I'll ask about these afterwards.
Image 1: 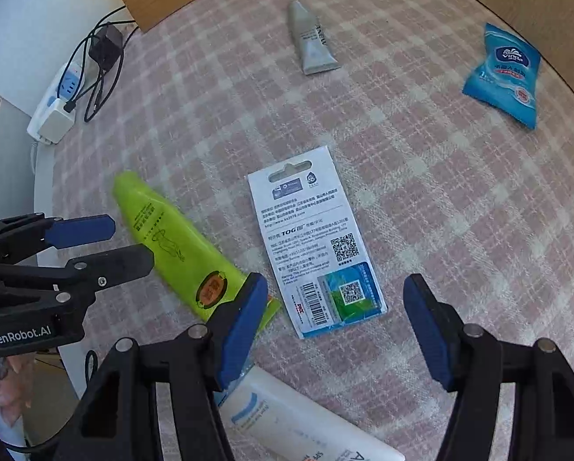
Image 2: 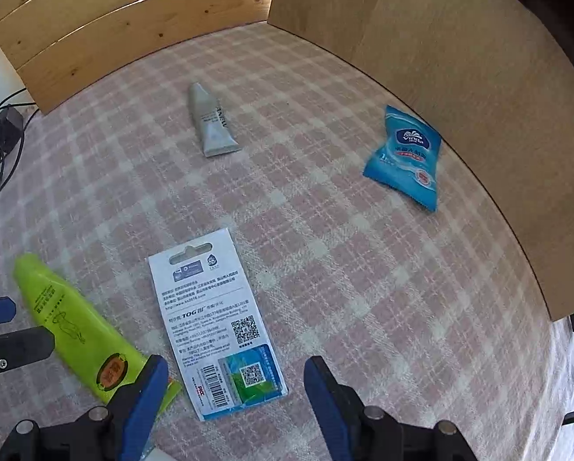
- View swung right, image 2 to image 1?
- no
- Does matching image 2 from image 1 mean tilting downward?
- no
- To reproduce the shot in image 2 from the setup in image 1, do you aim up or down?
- up
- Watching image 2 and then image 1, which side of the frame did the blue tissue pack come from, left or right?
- left
